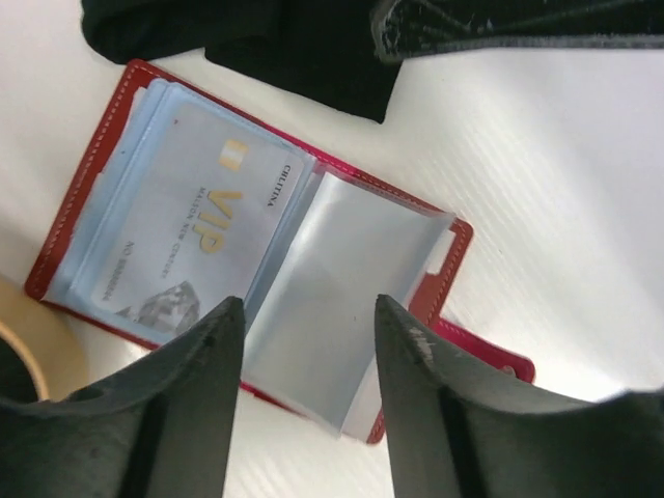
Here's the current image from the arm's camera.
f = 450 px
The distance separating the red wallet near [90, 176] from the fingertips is 4.1 inches.
